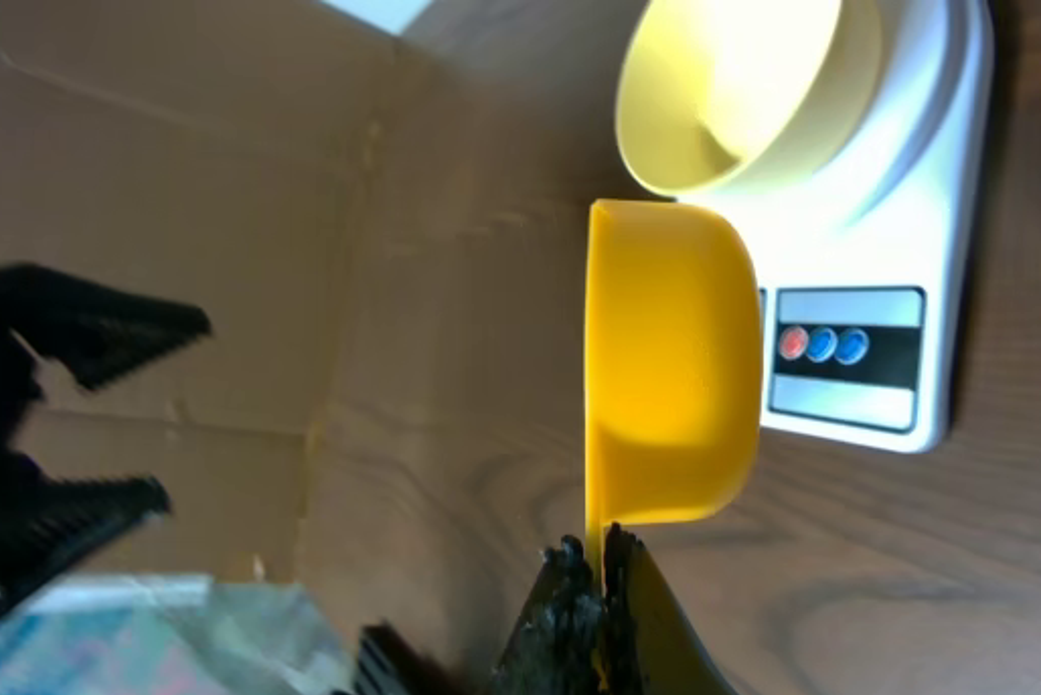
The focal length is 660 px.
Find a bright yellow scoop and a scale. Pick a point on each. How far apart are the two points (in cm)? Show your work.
Bright yellow scoop: pixel (673, 302), depth ≈ 10.3 cm
Scale: pixel (857, 234), depth ≈ 26.5 cm
Difference in the image plane ≈ 10.7 cm
Depth difference = 26.5 − 10.3 = 16.2 cm
Total distance = √(difference in the image plane² + depth difference²) = √(10.7² + 16.2²) = 19.4 cm
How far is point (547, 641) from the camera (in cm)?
6.8
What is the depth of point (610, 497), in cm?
9.9
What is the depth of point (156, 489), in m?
0.24
